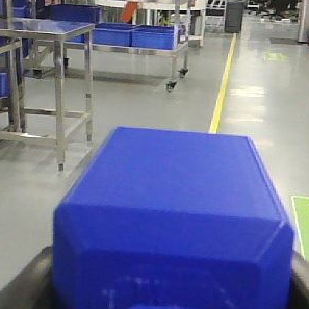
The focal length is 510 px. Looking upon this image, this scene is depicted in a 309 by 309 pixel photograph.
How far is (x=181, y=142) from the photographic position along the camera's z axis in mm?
137

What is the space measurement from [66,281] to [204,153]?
52 millimetres

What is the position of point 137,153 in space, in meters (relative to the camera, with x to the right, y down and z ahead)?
(-0.004, 0.000, 0.127)

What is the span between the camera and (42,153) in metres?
3.207

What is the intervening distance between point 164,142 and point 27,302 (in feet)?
0.195

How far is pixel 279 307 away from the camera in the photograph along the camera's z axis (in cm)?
9.6

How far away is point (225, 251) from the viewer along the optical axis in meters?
0.086

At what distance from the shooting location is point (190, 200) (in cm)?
10.1

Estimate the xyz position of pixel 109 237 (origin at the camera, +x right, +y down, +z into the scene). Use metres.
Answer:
(-0.008, 0.015, 0.090)

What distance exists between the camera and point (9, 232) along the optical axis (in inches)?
88.28

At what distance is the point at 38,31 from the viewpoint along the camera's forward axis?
2.730m

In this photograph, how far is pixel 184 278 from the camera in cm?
8.5

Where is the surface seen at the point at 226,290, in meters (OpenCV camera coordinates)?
(0.012, 0.023, 0.085)

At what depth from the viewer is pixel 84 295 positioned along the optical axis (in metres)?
0.090

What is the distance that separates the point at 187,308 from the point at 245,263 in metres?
0.012

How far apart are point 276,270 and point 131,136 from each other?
0.208 ft

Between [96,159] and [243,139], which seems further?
[243,139]
